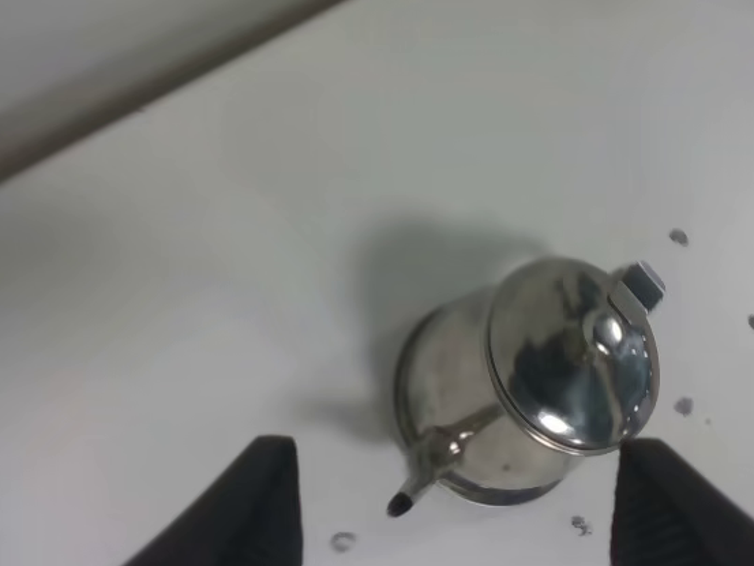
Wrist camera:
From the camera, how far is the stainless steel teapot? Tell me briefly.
About 35.4 cm from the camera.

